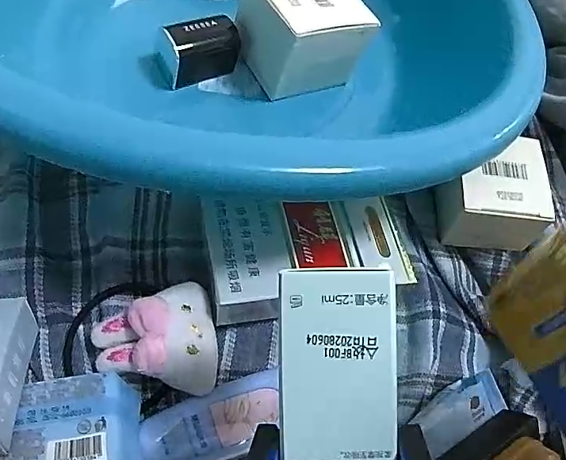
depth of the white box at x=498, y=194
A. 11.1 cm
B. 22.3 cm

B

depth of the small black box at x=200, y=51
A. 26.3 cm
B. 6.0 cm
C. 12.5 cm

A

depth of the tall pale green box at x=337, y=412
A. 10.4 cm
B. 4.7 cm

A

depth of the bunny toy at x=161, y=333
A. 18.3 cm
B. 50.7 cm
C. 30.5 cm

A

